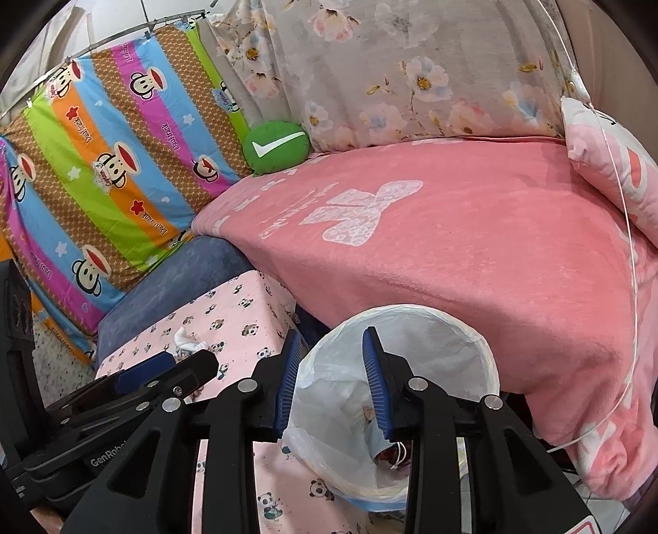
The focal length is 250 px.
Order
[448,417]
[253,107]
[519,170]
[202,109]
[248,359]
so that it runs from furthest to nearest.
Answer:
[253,107] → [202,109] → [519,170] → [248,359] → [448,417]

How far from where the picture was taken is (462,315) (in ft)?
0.98

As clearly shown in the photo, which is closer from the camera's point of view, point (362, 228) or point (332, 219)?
point (362, 228)

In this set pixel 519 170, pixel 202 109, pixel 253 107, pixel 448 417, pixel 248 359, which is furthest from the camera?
pixel 253 107

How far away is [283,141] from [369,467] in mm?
1314

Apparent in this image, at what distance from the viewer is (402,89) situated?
688 millimetres

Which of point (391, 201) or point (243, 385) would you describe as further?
point (391, 201)

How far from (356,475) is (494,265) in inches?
12.40

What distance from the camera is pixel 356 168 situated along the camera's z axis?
2.571 feet

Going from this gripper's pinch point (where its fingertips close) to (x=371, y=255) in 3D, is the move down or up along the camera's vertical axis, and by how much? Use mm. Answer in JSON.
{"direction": "up", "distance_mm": 71}

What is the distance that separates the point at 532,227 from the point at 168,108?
1.36 metres

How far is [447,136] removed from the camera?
748 millimetres

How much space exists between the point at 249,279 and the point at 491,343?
0.50 meters

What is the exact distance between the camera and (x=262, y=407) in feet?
0.25

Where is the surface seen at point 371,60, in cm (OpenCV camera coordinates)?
(14.3, -76.5, 64.9)

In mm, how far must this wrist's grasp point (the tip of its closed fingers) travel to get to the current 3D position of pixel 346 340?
232

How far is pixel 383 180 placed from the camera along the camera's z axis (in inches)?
24.56

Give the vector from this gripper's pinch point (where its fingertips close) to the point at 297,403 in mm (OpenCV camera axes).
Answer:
(-41, 115, 148)

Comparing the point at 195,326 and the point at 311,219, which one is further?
the point at 311,219

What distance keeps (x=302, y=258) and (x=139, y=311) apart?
25.81 inches

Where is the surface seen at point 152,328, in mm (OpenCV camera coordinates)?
(-489, 143, 568)

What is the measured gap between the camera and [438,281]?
1.051ft

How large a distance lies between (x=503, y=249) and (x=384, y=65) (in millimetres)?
770

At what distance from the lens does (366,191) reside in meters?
0.60

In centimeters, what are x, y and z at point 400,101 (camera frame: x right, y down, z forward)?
(25.1, -63.0, 73.4)

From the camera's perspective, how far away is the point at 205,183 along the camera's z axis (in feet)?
3.52

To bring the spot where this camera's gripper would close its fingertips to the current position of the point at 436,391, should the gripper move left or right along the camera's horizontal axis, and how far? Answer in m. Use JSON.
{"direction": "right", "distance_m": 0.035}
